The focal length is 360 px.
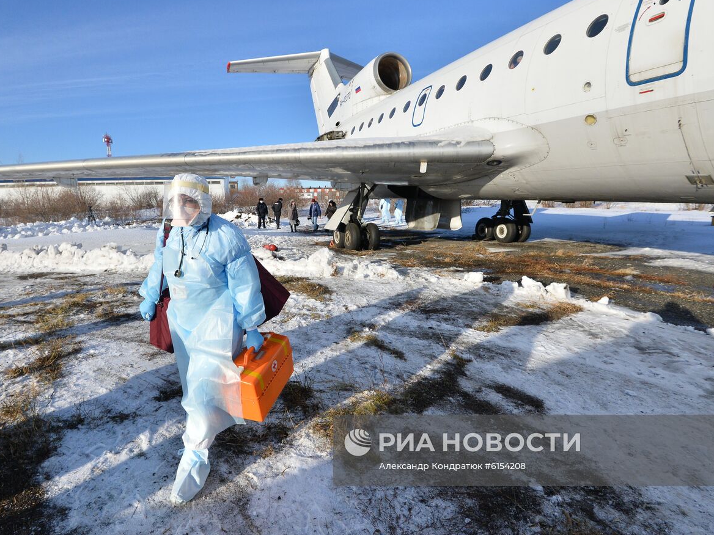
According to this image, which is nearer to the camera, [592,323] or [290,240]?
[592,323]

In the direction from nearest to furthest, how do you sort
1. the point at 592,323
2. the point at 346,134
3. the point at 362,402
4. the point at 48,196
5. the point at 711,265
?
the point at 362,402, the point at 592,323, the point at 711,265, the point at 346,134, the point at 48,196

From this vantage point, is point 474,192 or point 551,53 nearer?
point 551,53

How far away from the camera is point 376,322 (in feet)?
14.9

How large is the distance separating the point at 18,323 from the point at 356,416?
15.3 ft

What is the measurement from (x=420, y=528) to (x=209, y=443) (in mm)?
1213

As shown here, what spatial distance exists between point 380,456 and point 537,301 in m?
4.06

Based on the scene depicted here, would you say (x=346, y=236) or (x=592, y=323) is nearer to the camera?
(x=592, y=323)

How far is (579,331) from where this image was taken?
14.1ft

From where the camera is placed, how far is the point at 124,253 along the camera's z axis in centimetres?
830

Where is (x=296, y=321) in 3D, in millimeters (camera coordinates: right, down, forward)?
(-785, 684, 4508)

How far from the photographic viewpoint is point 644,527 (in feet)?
6.14

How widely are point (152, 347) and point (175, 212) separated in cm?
246

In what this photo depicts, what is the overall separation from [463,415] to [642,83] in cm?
496

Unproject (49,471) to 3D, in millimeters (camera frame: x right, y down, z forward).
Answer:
(-1839, 1217, 2022)

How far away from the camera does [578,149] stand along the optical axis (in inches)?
232

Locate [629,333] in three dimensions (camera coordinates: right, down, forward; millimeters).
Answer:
(3042, 741, 4241)

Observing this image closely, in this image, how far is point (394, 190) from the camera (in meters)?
12.2

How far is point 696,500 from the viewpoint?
2054 mm

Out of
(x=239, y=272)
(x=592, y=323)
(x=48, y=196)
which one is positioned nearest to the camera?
(x=239, y=272)

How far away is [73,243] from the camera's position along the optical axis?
9.25m

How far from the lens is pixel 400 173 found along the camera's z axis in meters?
8.25

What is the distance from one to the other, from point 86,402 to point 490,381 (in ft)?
11.0
